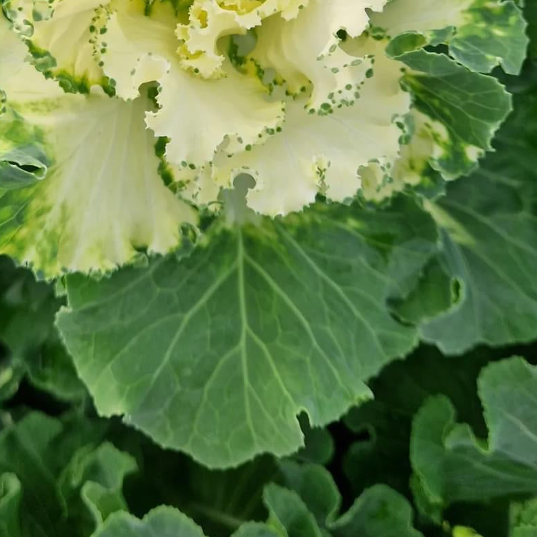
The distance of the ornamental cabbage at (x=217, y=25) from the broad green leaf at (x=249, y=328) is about 11.5 cm.
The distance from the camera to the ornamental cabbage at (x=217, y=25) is 39.9 cm.
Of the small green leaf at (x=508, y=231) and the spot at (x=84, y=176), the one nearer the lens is the spot at (x=84, y=176).
